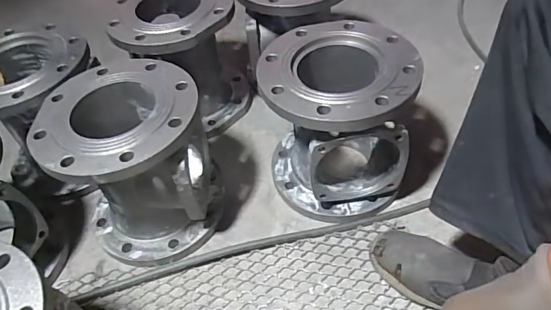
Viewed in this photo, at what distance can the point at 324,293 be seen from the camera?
0.674 m

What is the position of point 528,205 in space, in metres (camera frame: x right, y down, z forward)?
(0.281, 0.057, 0.483)

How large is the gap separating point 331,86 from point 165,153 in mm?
343

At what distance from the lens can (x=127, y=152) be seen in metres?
0.576

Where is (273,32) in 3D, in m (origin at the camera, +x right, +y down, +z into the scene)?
(-0.004, -0.255, 0.900)

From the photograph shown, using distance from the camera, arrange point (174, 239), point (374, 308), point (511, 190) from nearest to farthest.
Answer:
1. point (511, 190)
2. point (374, 308)
3. point (174, 239)

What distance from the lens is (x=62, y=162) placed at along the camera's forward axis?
57.5 cm

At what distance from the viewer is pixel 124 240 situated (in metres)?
0.745

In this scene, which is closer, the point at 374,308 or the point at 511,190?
the point at 511,190

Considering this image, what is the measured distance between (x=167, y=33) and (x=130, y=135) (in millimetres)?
255

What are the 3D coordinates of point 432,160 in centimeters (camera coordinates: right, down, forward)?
(30.3, 1.0, 83.6)

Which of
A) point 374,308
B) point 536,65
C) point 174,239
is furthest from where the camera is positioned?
point 174,239

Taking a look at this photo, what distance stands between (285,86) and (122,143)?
0.243m

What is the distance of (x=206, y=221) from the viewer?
2.502ft

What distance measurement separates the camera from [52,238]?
0.837m

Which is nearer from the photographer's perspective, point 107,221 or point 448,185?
point 448,185

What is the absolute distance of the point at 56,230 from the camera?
84.1cm

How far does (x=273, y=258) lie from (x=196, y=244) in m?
0.134

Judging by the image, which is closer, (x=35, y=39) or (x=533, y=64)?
(x=533, y=64)

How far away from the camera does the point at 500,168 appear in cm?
51.0

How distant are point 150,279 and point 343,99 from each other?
1.411ft

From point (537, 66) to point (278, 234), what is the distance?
47.5cm

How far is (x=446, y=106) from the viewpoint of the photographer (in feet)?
3.043
